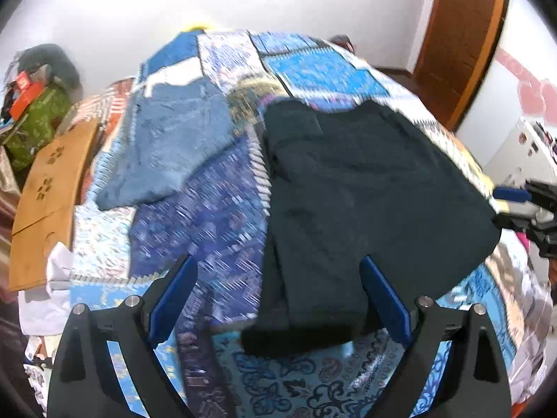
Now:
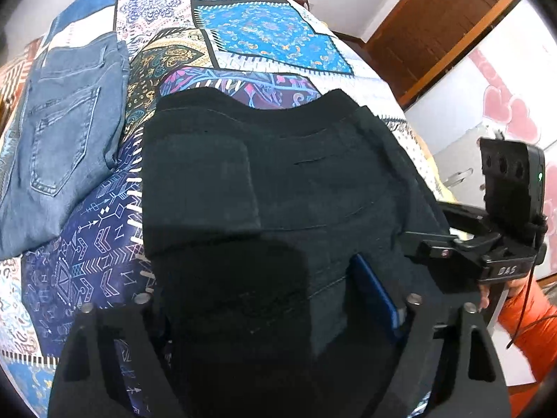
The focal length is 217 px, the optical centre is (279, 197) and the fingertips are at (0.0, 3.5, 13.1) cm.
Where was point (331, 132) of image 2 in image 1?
[365, 120]
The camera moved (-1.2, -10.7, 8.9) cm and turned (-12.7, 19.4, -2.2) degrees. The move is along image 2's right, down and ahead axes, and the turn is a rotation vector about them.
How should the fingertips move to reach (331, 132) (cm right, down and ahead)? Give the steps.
In image 1: (365, 120)
Lens distortion: too large to triangulate
Depth: about 15.1 cm
Right of the camera: about 3.8 cm
Down from the camera: about -4.8 cm
From the fingertips = (right, down, depth) - fingertips = (3.8, -4.8, 15.1) - (0.0, 3.5, 13.1) = (3.8, -8.3, 2.0) cm
Is that point where the fingertips would close? no
